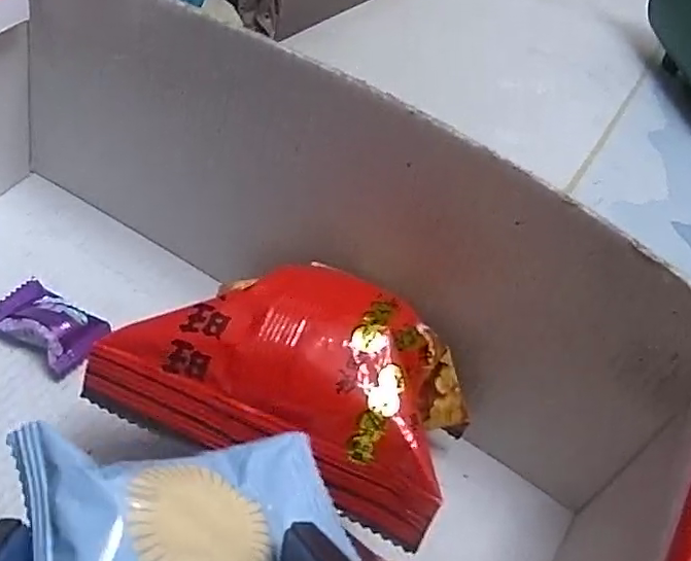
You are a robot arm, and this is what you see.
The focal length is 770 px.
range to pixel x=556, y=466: 26.2 centimetres
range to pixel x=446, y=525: 25.4 centimetres
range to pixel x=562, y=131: 45.7 centimetres
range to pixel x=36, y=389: 24.6 centimetres
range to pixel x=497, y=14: 55.3 centimetres
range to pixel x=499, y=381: 25.6 centimetres
